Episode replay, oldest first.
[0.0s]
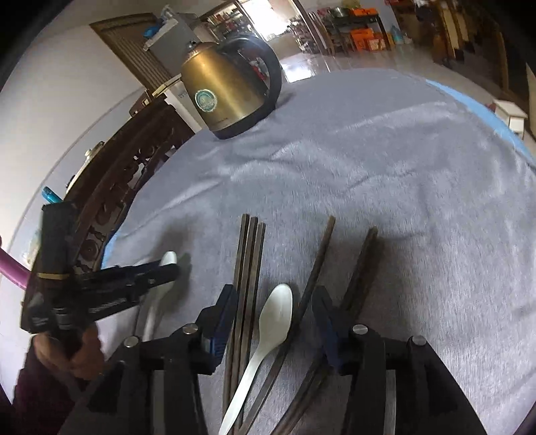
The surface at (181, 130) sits 77.2 cm from the camera.
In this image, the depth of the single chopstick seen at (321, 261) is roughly 15.6 cm.
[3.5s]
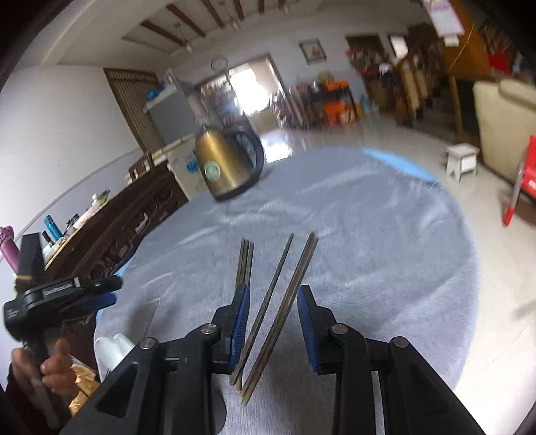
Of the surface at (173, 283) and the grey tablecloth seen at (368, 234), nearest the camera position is the grey tablecloth seen at (368, 234).
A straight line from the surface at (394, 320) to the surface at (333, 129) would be 382.6 cm long.
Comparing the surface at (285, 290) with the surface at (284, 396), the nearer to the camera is the surface at (284, 396).
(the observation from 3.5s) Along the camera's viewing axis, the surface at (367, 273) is 21.2 cm out.
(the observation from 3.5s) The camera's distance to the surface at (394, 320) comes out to 15.7 cm.
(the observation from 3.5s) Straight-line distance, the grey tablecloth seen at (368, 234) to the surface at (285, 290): 13.4 cm.
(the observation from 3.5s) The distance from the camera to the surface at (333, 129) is 325.6 cm.
